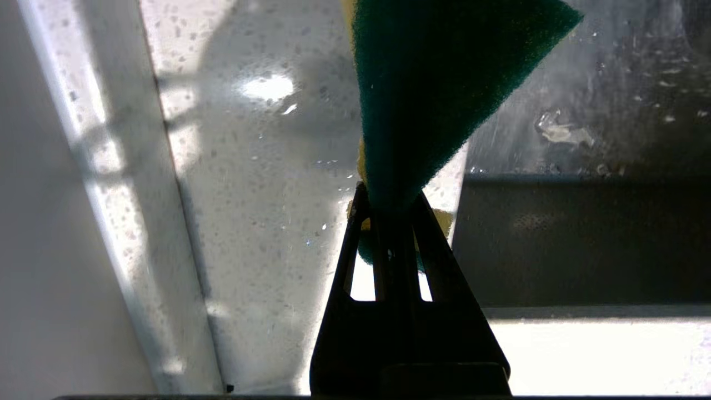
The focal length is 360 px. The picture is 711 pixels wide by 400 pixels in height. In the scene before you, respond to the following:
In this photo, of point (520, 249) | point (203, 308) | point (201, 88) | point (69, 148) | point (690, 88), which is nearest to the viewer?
point (69, 148)

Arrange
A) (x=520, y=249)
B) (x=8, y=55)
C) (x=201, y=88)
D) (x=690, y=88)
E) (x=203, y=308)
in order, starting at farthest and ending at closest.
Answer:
(x=690, y=88), (x=520, y=249), (x=203, y=308), (x=201, y=88), (x=8, y=55)

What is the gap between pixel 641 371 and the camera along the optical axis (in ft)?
0.931

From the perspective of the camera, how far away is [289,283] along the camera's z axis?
0.230 metres

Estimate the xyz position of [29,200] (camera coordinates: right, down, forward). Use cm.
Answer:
(-11.0, -0.2, 11.9)

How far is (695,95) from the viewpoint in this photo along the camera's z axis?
1.352ft

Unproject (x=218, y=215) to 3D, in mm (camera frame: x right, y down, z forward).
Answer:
(-80, 6, 206)

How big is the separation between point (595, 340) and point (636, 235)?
152 millimetres

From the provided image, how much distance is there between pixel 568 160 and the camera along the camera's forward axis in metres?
0.434

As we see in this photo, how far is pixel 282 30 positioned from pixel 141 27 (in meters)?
0.062

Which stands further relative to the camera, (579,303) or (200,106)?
(579,303)

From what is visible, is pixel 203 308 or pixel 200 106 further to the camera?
pixel 203 308

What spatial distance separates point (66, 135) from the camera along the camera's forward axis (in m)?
0.135

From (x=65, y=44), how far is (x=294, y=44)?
0.086 m

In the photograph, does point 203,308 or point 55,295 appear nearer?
point 55,295

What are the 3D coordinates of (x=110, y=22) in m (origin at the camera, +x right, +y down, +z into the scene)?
(-0.096, -0.071, 0.138)

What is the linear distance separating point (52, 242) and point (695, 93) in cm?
59.0

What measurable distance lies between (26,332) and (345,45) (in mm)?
164

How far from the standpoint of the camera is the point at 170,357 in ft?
0.645

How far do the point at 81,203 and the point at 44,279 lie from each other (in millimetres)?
33

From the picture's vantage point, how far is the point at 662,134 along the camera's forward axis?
427mm

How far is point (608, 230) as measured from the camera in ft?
1.187

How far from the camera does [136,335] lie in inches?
7.22
